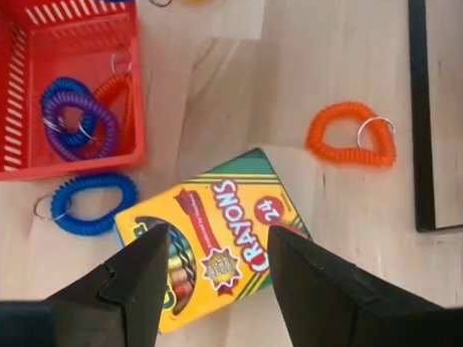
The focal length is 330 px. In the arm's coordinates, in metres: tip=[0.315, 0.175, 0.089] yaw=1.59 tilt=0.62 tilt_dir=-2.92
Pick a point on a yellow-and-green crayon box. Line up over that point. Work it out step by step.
Yellow-and-green crayon box: pixel (212, 234)
Where the gripper would land: (232, 247)
Gap right in the picture ≈ -0.011 m
Gap up in the picture ≈ 0.006 m
Picture right, in the arm's axes = (cos(yaw), sin(yaw)) = (cos(1.59), sin(1.59)) = (-0.019, 1.000)
Picture up, in the arm's axes = (-sin(yaw), cos(yaw)) = (-1.000, -0.019)
Move = gap right × picture right + gap up × picture up = -0.011 × (-0.019, 1.000) + 0.006 × (-1.000, -0.019) = (-0.006, -0.011) m
Target = tip + move = (0.315, 0.175) + (-0.006, -0.011) = (0.309, 0.164) m
Distance to move = √((-0.006)² + (-0.011)²) = 0.013 m
Lined up to begin with (within 0.02 m)? 0.013 < 0.02, so yes
